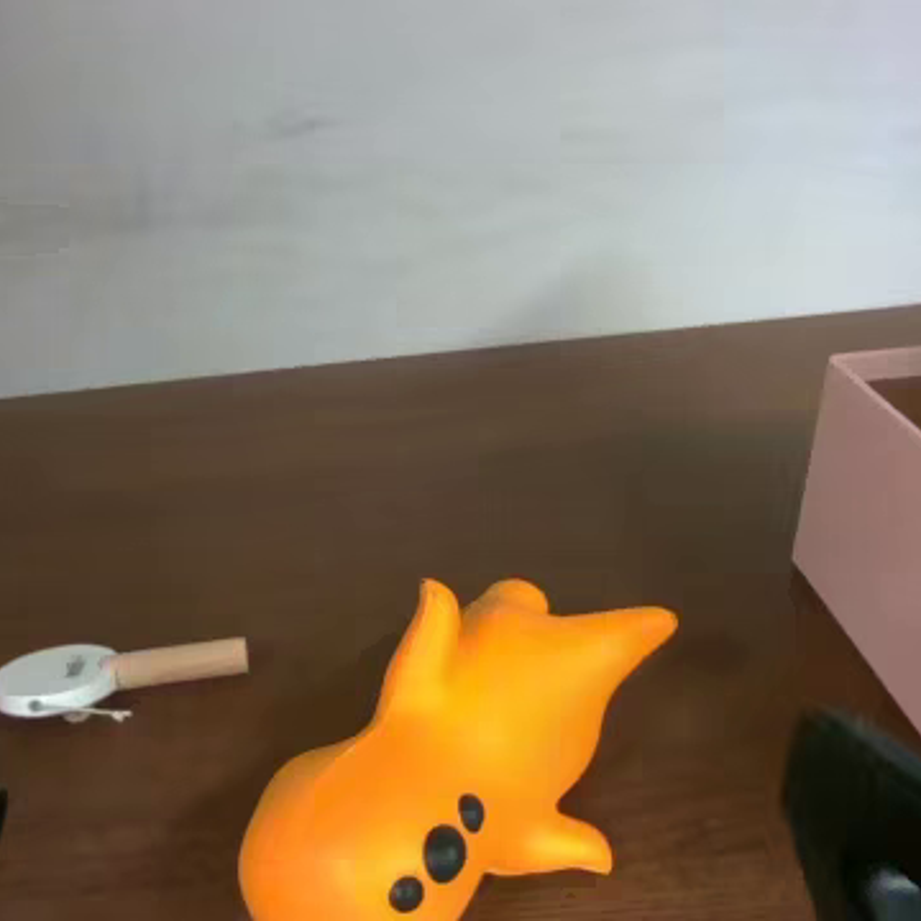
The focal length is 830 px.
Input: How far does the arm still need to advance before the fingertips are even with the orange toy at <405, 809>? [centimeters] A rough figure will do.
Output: 8
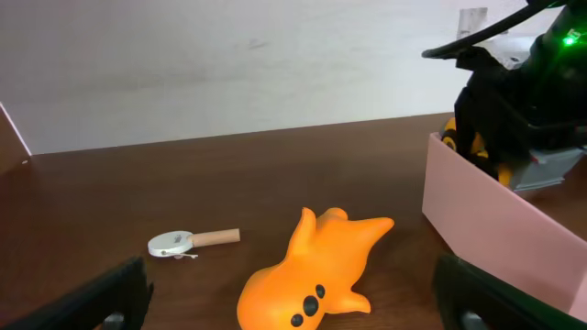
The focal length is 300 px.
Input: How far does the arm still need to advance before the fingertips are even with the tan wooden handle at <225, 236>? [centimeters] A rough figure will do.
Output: 20
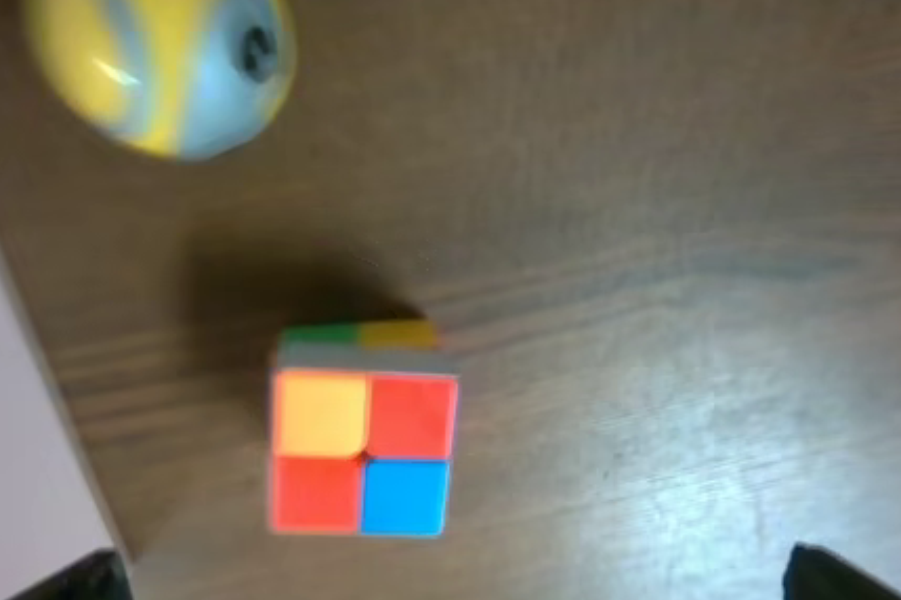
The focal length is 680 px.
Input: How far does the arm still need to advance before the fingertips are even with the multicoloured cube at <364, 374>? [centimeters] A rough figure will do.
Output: 9
